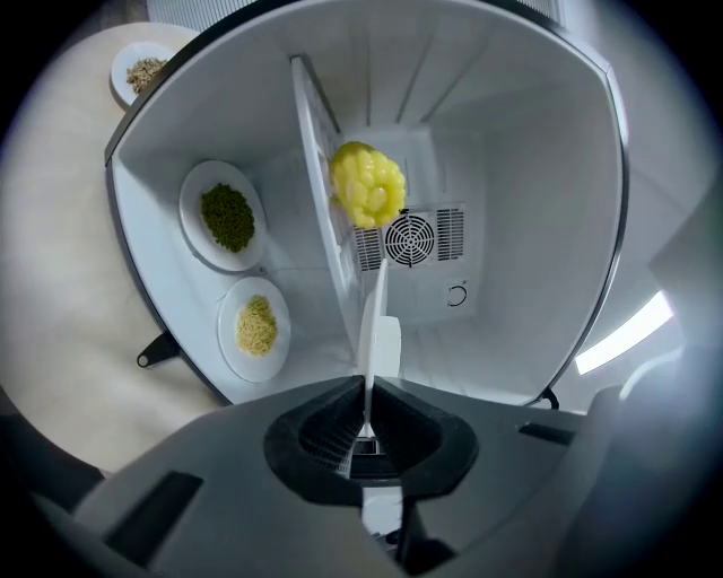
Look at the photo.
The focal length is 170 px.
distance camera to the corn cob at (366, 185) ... 9.2 cm.
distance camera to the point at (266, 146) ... 16.4 cm.
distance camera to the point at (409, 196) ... 23.2 cm.
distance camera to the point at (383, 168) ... 9.1 cm.
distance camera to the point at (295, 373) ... 26.9 cm.
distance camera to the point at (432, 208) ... 23.9 cm.
